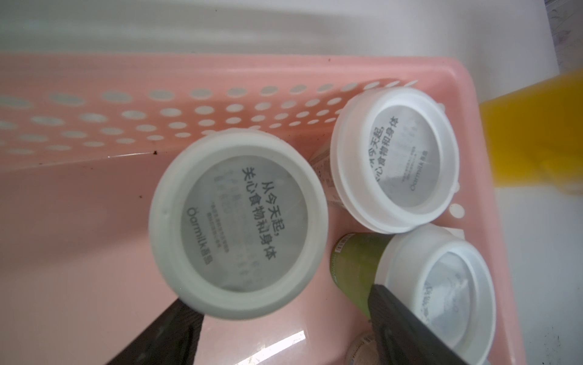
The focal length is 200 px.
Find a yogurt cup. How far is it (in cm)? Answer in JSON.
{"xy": [240, 209], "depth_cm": 7.8}
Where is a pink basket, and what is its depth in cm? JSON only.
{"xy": [86, 109], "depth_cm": 8.1}
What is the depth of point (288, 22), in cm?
17.6
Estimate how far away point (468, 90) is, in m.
0.117
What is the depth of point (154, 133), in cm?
11.4
